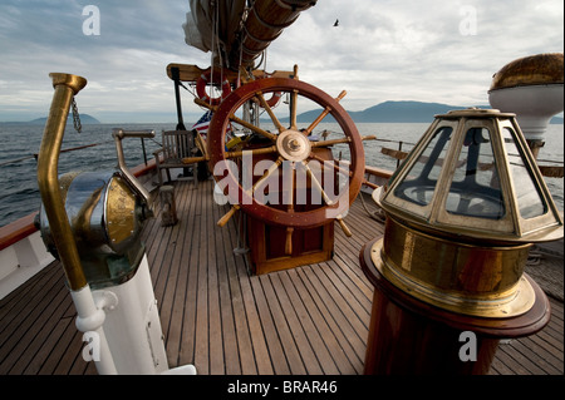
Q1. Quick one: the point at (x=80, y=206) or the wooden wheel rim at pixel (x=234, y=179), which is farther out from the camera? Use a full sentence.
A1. Of the wooden wheel rim at pixel (x=234, y=179) and the point at (x=80, y=206), the camera is farther from the wooden wheel rim at pixel (x=234, y=179).

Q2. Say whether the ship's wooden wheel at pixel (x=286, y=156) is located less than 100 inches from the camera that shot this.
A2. Yes

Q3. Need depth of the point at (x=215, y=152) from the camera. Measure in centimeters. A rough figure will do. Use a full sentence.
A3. In this image, the depth of the point at (x=215, y=152) is roughly 170 centimeters.

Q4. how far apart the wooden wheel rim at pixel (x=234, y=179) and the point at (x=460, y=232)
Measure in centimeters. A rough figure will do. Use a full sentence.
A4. Taking depth into account, the wooden wheel rim at pixel (x=234, y=179) and the point at (x=460, y=232) are 111 centimeters apart.

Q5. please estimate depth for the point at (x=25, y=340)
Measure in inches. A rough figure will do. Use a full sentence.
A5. In this image, the depth of the point at (x=25, y=340) is roughly 73 inches.

